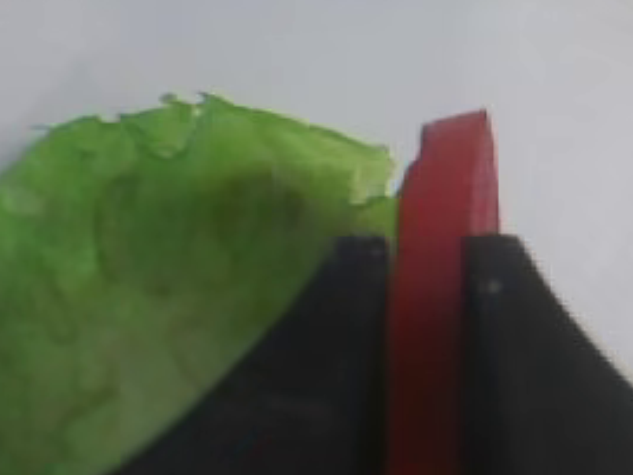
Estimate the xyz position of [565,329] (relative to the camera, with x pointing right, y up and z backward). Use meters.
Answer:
(0.021, -0.008, -0.096)

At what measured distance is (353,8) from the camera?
0.241m

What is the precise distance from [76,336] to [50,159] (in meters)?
0.032

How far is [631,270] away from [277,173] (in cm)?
7.8

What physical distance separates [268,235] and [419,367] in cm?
9.5

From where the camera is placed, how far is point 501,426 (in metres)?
0.082

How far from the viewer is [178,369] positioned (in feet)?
0.701

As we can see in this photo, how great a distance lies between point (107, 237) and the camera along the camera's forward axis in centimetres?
21.4

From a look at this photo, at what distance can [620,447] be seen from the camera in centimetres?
7.7

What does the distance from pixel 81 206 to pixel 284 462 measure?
14.4cm

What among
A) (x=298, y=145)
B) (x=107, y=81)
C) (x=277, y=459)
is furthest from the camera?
(x=107, y=81)

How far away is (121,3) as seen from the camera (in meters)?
0.240

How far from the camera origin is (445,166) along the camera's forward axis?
135mm

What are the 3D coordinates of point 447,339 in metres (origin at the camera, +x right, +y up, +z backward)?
(0.014, -0.011, -0.124)

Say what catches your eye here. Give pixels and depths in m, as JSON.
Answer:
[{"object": "frilly lettuce leaf", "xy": [116, 313], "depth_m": 0.213}]

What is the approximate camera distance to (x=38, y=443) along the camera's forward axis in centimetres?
21.1

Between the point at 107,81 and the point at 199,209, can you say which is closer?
the point at 199,209

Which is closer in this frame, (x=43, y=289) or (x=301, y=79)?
(x=43, y=289)
